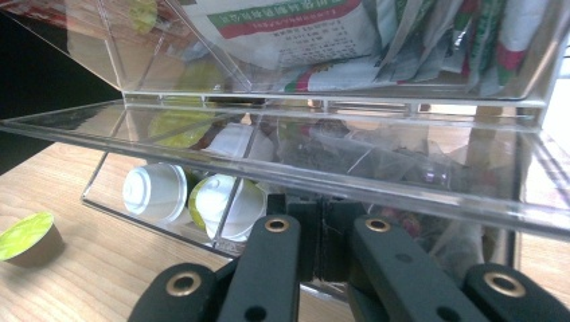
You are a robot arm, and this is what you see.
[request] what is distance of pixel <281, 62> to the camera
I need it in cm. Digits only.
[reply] 14.3
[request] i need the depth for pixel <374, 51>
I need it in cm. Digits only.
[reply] 12.6
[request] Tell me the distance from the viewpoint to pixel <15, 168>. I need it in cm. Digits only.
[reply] 46.7
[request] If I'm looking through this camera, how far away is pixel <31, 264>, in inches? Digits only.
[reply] 10.8
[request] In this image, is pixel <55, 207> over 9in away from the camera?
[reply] yes
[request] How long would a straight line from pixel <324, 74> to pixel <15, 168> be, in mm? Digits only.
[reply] 558
